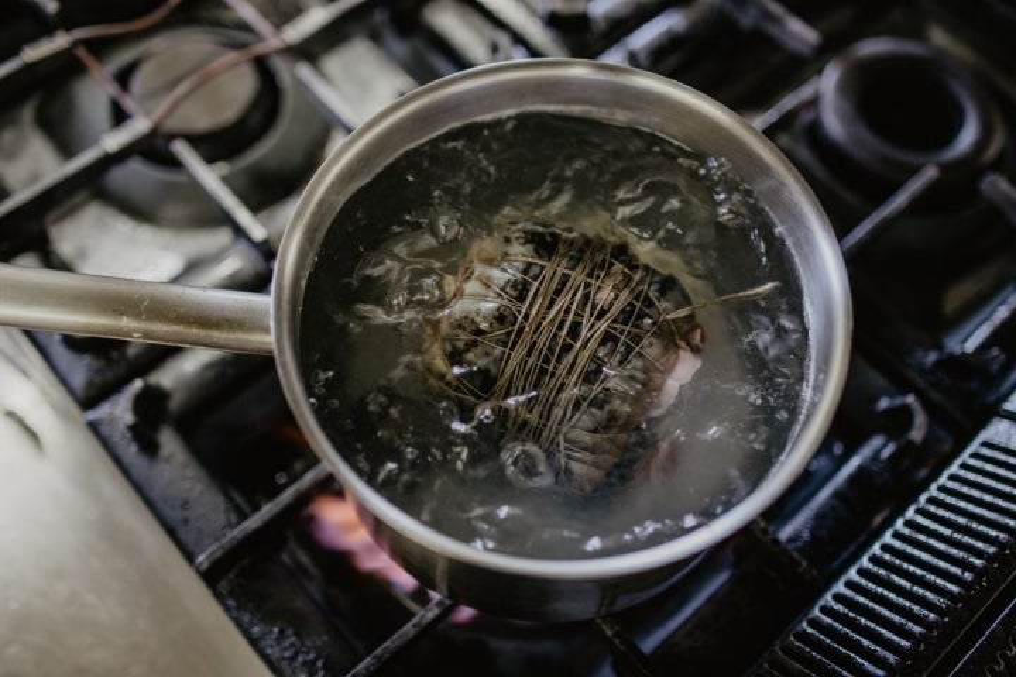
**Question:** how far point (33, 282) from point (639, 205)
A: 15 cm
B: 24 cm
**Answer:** B

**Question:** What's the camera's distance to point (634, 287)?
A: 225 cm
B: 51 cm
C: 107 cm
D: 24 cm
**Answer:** B

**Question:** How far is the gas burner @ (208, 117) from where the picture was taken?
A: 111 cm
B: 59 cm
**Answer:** B

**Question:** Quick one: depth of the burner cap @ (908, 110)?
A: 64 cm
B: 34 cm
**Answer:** A

